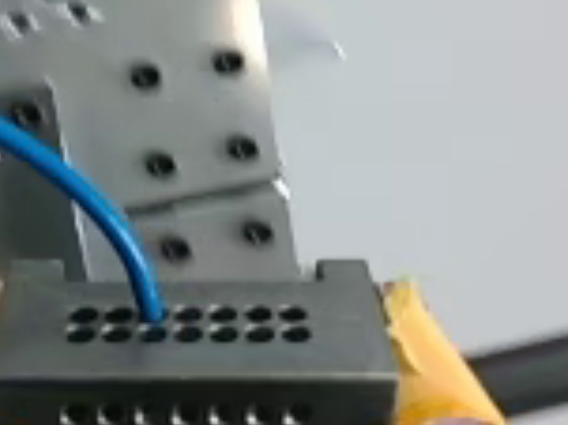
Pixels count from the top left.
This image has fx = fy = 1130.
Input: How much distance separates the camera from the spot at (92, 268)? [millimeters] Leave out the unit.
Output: 383
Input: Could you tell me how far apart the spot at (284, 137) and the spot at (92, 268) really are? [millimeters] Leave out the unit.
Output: 97
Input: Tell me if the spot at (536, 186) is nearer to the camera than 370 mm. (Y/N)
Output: N
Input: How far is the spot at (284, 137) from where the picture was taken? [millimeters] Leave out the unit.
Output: 436
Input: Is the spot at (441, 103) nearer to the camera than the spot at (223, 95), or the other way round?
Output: spot at (223, 95)
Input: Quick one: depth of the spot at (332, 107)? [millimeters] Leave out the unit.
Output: 442
